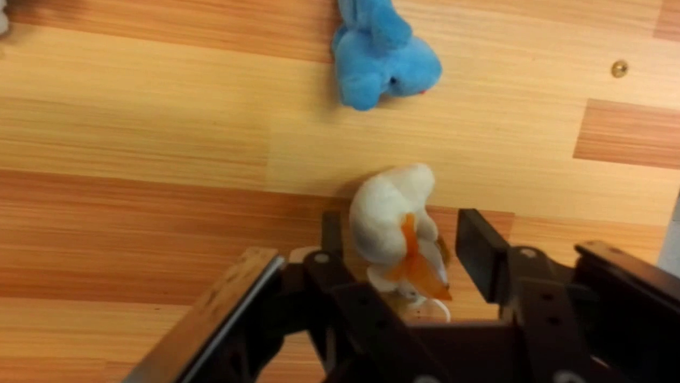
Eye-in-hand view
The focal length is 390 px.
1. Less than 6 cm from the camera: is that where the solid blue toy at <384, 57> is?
No
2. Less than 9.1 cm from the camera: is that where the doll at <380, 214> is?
No
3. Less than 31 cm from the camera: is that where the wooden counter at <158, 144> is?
Yes
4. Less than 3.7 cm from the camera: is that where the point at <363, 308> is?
No
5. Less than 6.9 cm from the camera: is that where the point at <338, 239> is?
No
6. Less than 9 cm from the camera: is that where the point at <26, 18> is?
No
